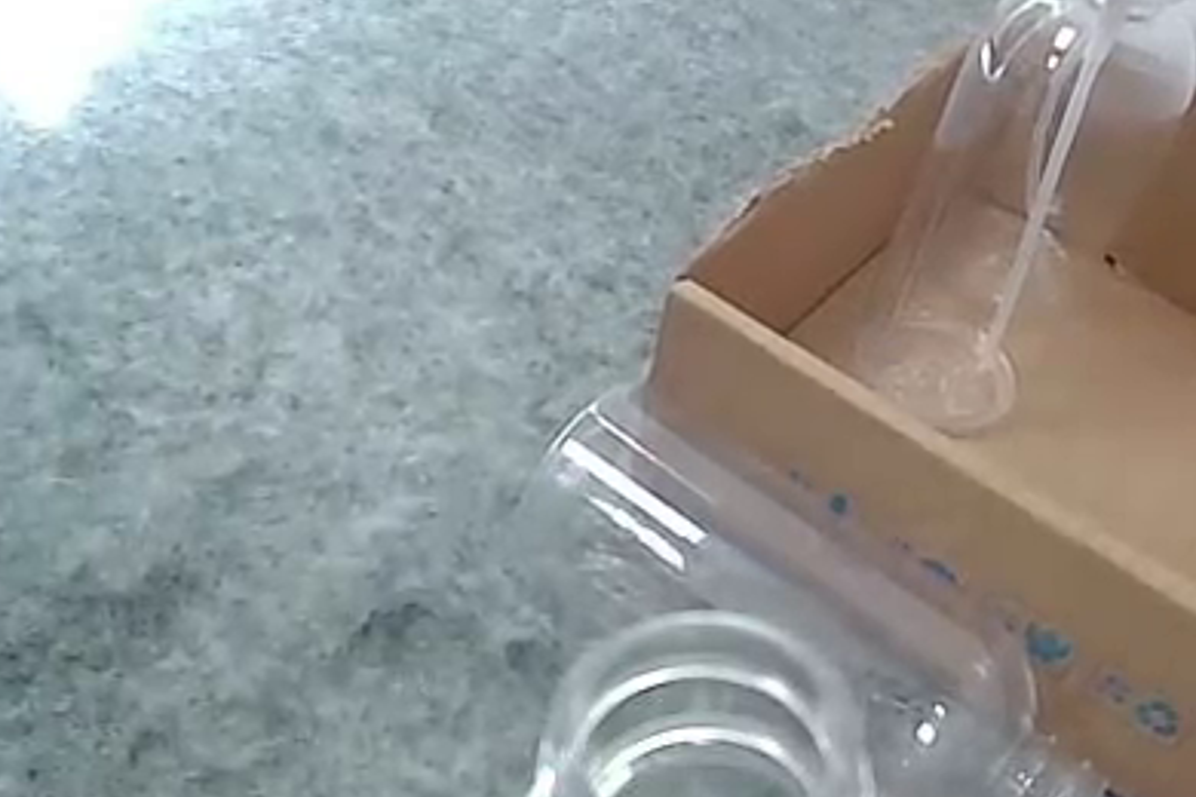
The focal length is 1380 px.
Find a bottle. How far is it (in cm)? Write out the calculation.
Location: (1074, 81)
Edges: (958, 71), (1150, 167)
Apparent span = sqrt((1150 - 958)^2 + (167 - 71)^2) = 215 px
Actual span ≈ 4.2 cm
Distance from the camera = focal length * actual span / apparent span = 1380 * 4.2 / 215 = 27.0 cm
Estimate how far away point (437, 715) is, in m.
0.26
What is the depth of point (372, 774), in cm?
25.1
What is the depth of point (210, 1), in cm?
38.8
